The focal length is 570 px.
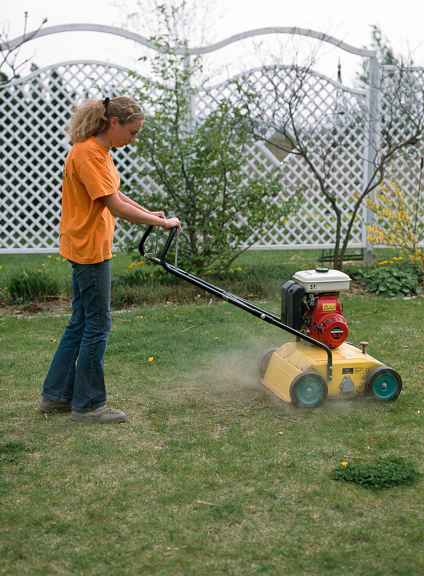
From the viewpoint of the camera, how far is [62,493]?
92.2 inches

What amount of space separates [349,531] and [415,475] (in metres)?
0.51

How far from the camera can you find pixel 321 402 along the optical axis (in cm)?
319

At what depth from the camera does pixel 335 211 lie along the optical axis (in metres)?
7.01

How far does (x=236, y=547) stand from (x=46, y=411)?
161cm

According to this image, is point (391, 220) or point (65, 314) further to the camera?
point (391, 220)

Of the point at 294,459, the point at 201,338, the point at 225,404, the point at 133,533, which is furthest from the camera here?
the point at 201,338

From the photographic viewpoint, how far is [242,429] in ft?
9.70

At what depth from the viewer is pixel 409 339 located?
4355 mm

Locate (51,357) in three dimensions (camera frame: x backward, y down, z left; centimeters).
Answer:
(-415, 51, 117)

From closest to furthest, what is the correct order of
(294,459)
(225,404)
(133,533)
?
(133,533)
(294,459)
(225,404)

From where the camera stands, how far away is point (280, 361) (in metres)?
3.39

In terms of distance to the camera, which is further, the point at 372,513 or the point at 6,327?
the point at 6,327

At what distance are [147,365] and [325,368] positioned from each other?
1.37 meters

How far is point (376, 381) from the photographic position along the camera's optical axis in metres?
3.21

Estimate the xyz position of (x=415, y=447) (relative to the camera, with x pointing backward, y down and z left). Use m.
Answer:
(-2.67, 0.75, -0.95)

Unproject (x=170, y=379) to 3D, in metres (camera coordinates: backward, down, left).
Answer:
(-3.72, 0.60, 0.27)

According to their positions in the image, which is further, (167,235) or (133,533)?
(167,235)

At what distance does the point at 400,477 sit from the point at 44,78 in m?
6.31

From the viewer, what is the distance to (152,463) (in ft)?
8.51

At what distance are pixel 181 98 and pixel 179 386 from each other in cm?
354

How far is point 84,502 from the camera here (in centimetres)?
227

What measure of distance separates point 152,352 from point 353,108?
175 inches
